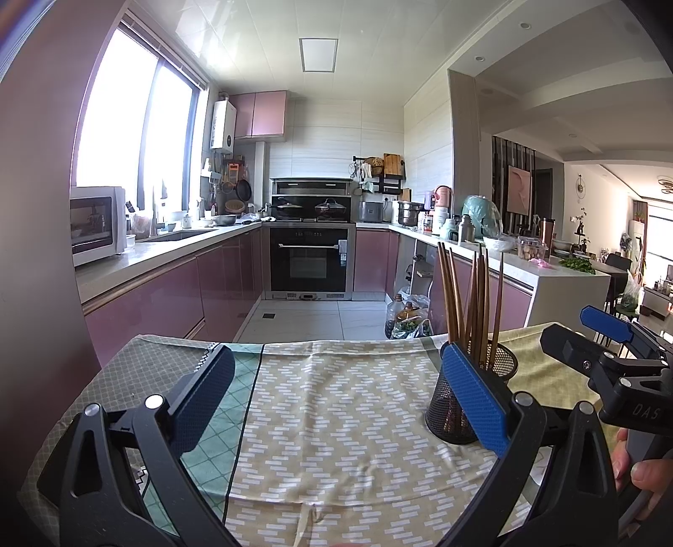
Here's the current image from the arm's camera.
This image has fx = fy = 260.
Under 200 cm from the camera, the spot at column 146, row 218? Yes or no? yes
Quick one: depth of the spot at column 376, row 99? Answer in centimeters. 255.7 cm
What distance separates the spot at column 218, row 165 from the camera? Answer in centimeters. 234.5 cm
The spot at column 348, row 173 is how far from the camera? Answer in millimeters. 2860 mm
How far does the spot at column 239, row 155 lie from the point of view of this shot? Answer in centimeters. 264.7 cm
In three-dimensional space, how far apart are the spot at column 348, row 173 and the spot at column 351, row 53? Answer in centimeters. 144.5 cm
